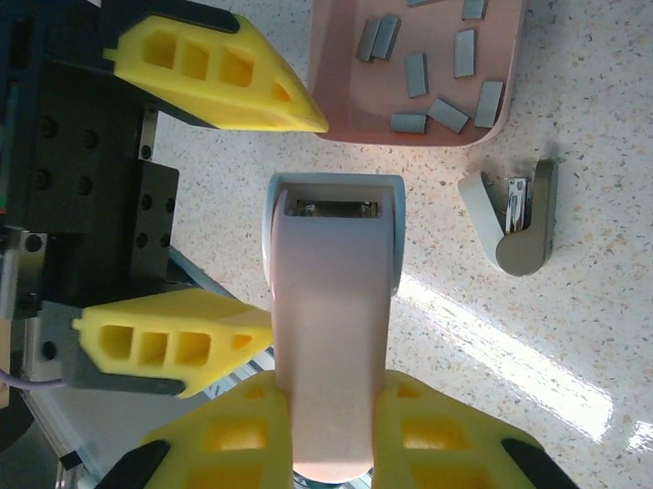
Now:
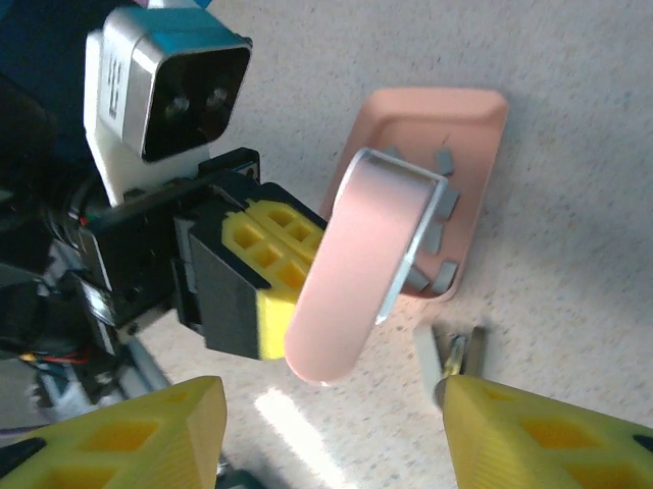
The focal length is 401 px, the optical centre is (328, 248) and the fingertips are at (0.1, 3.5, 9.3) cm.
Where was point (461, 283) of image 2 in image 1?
[513, 105]
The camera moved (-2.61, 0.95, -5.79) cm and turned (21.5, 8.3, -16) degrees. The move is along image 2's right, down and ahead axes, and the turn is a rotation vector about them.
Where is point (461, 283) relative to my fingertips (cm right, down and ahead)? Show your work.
Match in image 1: (513, 105)
Lens distortion: small
With the camera's turn undone = (513, 105) rotated by (-21.5, -8.3, 16) degrees = (450, 306)
Parallax in y = 306 − 283 = 23 px
Pixels from centre = 306 − 248 = 58 px
Depth = (focal length × move down − pixels from centre × move ahead) / parallax = (401 × 0.95 − 58 × (-5.79)) / 23 = (380.95 − (-335.82)) / 23 = 716.77 / 23 = 31.2 cm
Right of the camera ≈ 10.5 cm
Down from the camera ≈ 2.7 cm
Offset = (right, down, depth) − fingertips = (10.5, 2.7, 31.2) − (0.1, 3.5, 9.3) = (10.4, -0.8, 21.9) cm
Between the fingers? no
